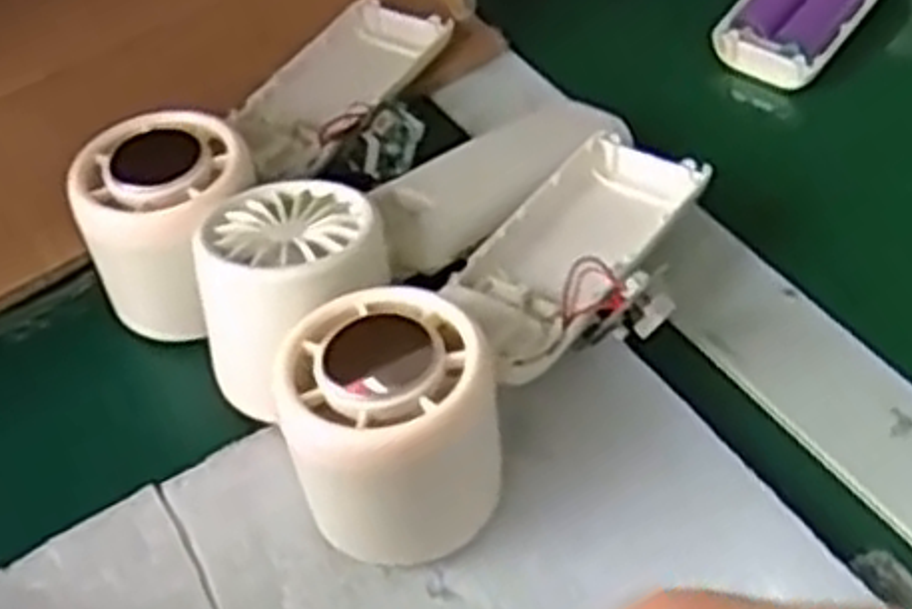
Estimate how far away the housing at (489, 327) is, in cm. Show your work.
Opposite edges: (613, 133), (332, 545)
True size ≈ 14.4 cm
Apparent size = sqrt((613 - 332)^2 + (545 - 133)^2) = 499 px
Focal length ≈ 1260 px
Depth = focal length * true size / apparent size = 1260 * 14.4 / 499 = 36.4 cm
